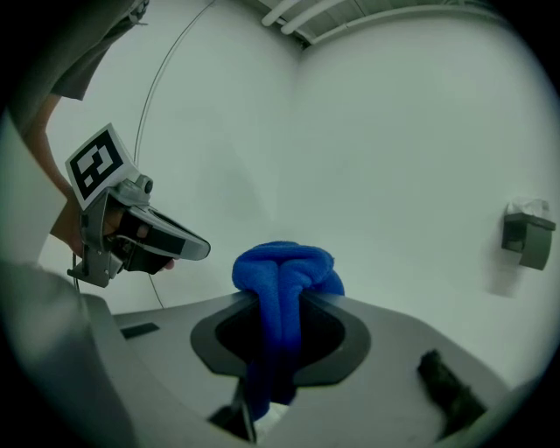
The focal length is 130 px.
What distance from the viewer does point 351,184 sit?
0.479 meters

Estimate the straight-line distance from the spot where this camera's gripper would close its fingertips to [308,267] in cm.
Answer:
3.7

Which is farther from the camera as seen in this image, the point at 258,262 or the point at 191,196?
the point at 191,196

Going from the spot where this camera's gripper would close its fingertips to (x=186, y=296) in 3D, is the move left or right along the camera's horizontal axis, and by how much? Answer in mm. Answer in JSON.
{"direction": "left", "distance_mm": 465}

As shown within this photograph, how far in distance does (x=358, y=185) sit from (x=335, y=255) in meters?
0.291

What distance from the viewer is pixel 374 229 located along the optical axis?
41.0 centimetres

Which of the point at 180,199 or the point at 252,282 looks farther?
the point at 180,199

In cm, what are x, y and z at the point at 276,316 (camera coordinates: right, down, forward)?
(-0.4, 6.9, 8.6)

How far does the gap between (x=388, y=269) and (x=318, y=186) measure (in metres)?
0.438

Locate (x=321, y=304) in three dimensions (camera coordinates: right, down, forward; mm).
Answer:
(25, 52, 74)

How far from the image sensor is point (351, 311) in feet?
0.202

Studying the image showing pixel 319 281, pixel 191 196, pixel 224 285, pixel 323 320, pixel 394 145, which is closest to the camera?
pixel 323 320

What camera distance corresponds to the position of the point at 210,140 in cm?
48.4

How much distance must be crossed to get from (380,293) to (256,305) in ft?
1.631

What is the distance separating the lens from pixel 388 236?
1.215ft

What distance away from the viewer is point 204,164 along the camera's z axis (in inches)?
19.44

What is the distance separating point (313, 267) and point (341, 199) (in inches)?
19.24

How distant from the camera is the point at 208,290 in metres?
0.609

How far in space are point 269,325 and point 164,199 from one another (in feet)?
1.910

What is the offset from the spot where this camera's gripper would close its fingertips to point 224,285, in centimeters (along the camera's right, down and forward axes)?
(-31.3, 30.0, 56.3)

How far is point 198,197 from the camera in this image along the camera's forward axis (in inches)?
20.03

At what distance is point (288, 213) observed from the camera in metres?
0.716

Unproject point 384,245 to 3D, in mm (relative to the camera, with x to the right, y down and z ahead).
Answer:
(350, 76, 378)

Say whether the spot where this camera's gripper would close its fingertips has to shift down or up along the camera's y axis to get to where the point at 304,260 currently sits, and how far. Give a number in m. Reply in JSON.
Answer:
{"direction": "up", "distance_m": 0.025}

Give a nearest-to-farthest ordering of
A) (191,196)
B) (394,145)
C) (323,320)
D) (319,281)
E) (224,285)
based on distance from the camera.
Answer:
(323,320) < (319,281) < (394,145) < (191,196) < (224,285)

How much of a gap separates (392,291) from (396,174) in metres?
0.399

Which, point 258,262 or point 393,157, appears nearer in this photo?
point 258,262
